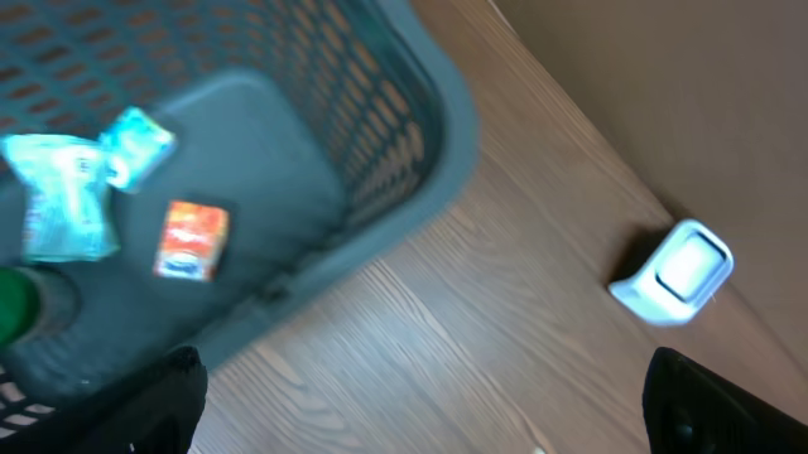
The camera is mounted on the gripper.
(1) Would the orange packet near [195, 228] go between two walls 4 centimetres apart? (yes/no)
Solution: No.
